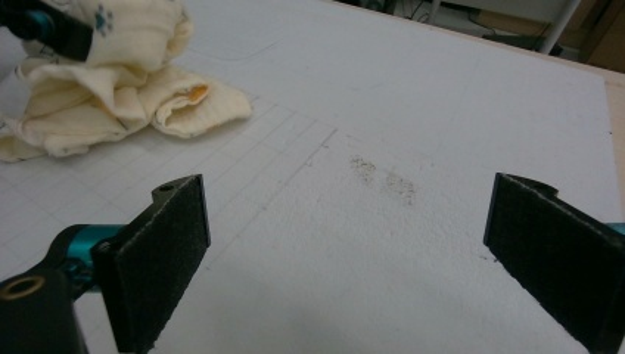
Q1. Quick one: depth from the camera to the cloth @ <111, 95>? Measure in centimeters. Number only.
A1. 20.8

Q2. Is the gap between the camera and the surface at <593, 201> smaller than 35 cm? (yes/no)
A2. yes

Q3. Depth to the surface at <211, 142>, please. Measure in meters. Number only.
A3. 0.233

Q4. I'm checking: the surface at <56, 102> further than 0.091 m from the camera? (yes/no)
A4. yes

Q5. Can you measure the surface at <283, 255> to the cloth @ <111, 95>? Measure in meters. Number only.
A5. 0.154

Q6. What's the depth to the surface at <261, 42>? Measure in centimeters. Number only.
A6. 35.8

